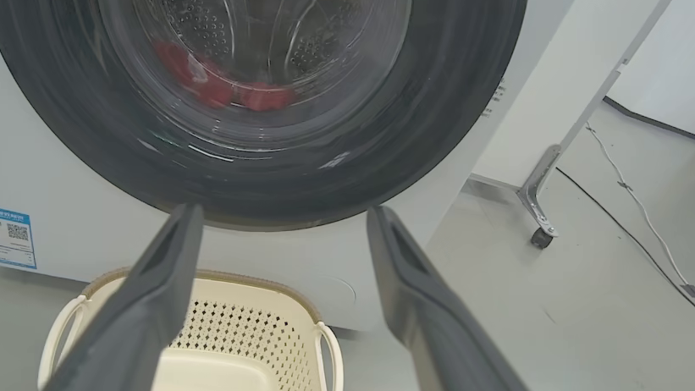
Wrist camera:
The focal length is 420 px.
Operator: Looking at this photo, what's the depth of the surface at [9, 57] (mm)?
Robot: Looks like 337mm.
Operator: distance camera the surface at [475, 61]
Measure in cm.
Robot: 38.6cm, roughly.
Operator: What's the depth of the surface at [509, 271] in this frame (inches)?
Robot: Around 41.0in.
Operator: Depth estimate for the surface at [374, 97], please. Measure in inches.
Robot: Around 16.9in.
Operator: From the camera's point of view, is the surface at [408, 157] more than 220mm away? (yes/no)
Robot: yes
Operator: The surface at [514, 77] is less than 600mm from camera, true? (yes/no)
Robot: yes
